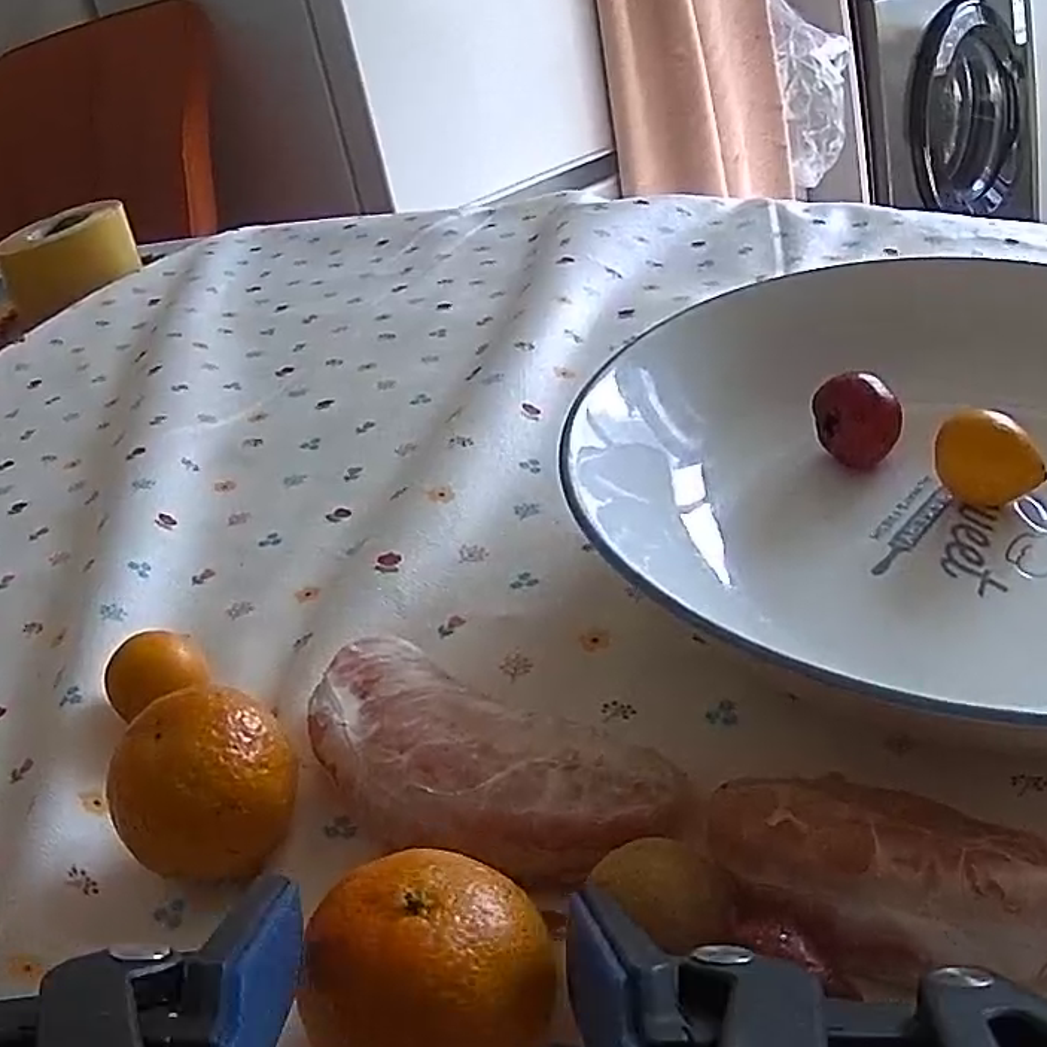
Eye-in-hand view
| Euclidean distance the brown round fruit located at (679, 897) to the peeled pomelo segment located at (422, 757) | 61 mm |
